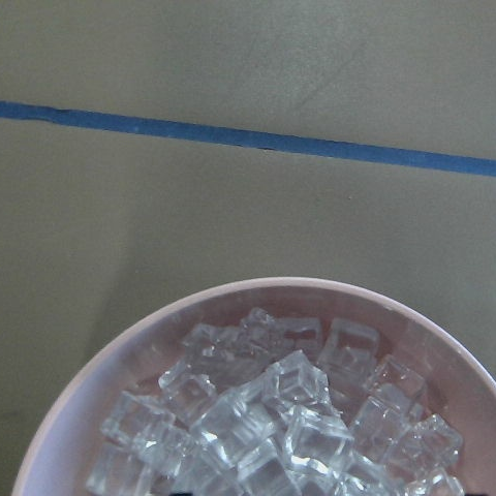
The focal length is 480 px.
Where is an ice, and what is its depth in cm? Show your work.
Location: (133, 413)
Edges: (123, 446), (153, 398)
Span in pixels = sqrt((153 - 123)^2 + (446 - 398)^2) = 57 px
Physical span ≈ 2.5 cm
Distance = focal length * physical span / span in pixels = 480 * 2.5 / 57 = 21.1 cm
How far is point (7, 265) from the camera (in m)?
0.274
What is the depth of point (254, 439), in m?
0.214
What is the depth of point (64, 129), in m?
0.282
